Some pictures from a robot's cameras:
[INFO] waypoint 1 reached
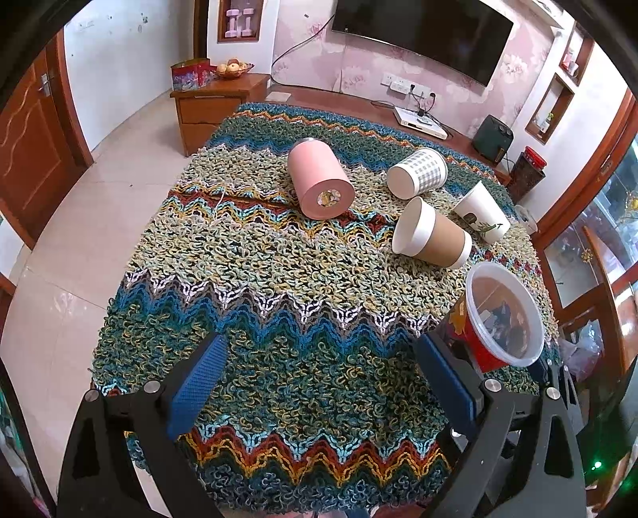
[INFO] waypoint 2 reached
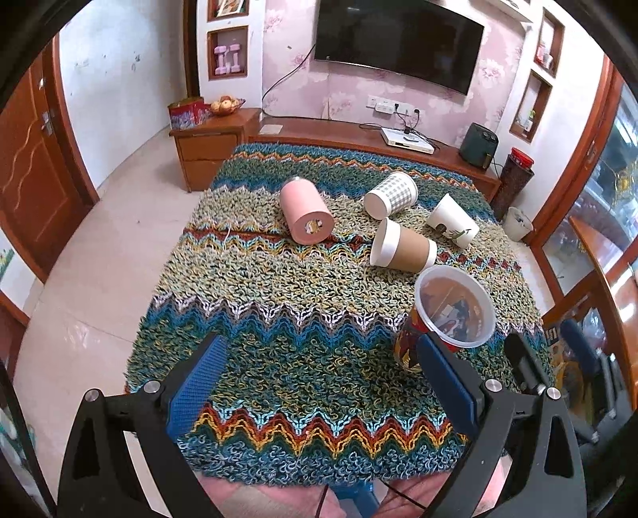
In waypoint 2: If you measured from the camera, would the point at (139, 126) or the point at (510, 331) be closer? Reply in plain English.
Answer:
Looking at the point at (139, 126) and the point at (510, 331), the camera sits closer to the point at (510, 331).
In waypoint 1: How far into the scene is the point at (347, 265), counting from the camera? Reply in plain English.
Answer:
From the lens, the point at (347, 265) is about 0.269 meters away.
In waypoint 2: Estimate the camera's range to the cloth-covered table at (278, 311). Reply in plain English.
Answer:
The depth of the cloth-covered table at (278, 311) is 0.304 meters.
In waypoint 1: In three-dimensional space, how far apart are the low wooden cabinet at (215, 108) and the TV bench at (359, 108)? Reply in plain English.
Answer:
The vector from the low wooden cabinet at (215, 108) to the TV bench at (359, 108) has a length of 0.833 meters.
